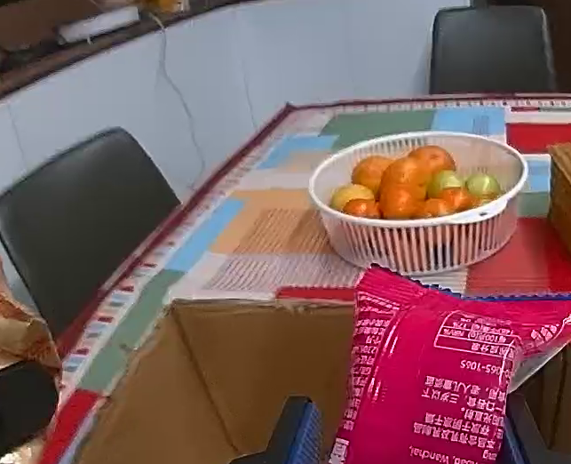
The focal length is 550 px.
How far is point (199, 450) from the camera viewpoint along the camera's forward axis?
0.35 meters

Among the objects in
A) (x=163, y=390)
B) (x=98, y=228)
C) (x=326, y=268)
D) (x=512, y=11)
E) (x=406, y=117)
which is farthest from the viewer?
(x=512, y=11)

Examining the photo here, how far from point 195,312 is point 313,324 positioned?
0.246ft

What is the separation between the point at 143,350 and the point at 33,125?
1.05m

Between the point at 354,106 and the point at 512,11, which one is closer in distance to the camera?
the point at 354,106

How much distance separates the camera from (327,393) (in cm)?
33.6

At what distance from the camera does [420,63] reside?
1905 millimetres

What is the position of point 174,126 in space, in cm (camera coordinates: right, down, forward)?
(-35.8, -32.9, 169.3)

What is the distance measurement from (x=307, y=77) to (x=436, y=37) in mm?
598

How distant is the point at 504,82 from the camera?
1.53 m

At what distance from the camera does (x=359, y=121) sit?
1082 mm

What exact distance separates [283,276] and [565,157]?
34.5 centimetres

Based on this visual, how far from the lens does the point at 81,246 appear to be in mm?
930

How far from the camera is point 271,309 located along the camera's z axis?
12.34 inches

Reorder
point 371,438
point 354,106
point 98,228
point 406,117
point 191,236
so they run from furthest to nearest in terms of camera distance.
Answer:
point 354,106 > point 406,117 > point 98,228 > point 191,236 > point 371,438

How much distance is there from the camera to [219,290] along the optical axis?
0.62 metres

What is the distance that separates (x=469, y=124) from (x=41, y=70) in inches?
38.49

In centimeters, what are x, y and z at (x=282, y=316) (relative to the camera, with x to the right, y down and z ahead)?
(-0.2, 4.8, 31.3)

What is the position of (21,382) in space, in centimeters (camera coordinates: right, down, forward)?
(-7.3, 3.8, 13.3)

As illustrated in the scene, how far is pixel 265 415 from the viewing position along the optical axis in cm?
36.4

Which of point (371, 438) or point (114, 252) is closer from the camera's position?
point (371, 438)

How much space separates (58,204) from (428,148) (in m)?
0.63

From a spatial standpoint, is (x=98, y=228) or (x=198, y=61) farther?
(x=198, y=61)
